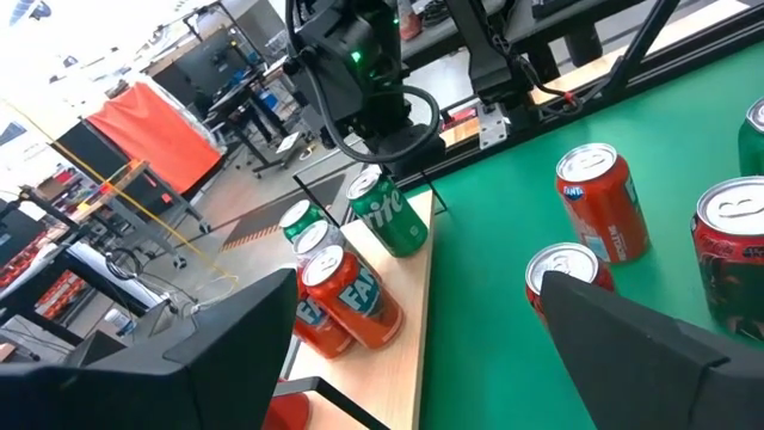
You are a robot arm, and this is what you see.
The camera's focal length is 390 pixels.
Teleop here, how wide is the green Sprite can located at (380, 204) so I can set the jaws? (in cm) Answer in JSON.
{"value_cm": 6.1}
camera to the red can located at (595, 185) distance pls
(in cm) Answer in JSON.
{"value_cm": 35.1}
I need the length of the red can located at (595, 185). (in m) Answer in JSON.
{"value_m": 0.126}
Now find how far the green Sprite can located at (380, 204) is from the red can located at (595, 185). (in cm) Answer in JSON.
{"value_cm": 24.3}
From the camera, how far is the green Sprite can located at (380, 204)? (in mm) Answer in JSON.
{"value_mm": 491}
